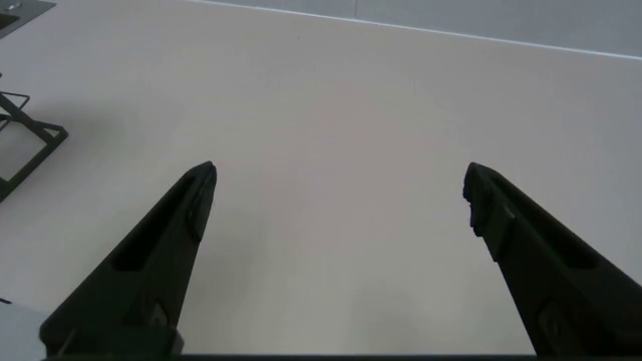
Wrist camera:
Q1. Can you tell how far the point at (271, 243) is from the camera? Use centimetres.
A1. roughly 33.7 centimetres

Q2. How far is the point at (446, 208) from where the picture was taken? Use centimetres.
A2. roughly 35.4 centimetres

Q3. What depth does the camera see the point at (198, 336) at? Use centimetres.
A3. roughly 29.1 centimetres

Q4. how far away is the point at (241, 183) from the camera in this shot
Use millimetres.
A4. roughly 375 millimetres

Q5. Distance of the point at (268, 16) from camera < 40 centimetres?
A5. no

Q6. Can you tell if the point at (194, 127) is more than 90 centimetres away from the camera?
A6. no

